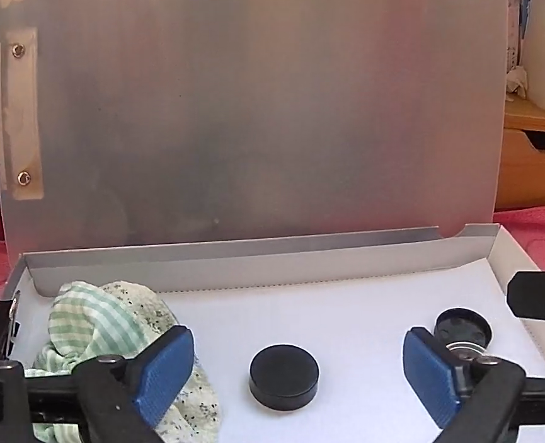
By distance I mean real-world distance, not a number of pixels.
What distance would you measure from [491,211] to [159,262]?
0.701ft

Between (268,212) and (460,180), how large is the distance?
12.5 centimetres

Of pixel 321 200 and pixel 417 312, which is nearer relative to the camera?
pixel 417 312

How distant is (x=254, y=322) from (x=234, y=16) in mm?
170

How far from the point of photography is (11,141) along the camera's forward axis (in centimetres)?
24.3

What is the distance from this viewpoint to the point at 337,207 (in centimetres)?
28.6

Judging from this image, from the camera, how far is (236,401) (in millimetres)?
211

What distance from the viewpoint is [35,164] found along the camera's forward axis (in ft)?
0.821

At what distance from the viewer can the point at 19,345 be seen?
213 mm

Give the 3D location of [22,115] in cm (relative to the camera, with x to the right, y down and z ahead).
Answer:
(-14.5, -6.1, 24.1)

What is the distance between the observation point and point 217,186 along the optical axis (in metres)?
0.275

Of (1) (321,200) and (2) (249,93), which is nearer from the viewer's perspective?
(2) (249,93)

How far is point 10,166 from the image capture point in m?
0.247

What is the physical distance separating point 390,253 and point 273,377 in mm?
110

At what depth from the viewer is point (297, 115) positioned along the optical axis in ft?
0.879

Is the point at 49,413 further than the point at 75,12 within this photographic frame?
No

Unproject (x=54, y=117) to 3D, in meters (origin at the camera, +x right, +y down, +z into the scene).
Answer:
(-0.126, -0.059, 0.246)

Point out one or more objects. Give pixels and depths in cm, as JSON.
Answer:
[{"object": "open box", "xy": [363, 318], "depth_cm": 25.7}, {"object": "black cap", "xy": [283, 375], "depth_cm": 21.5}]
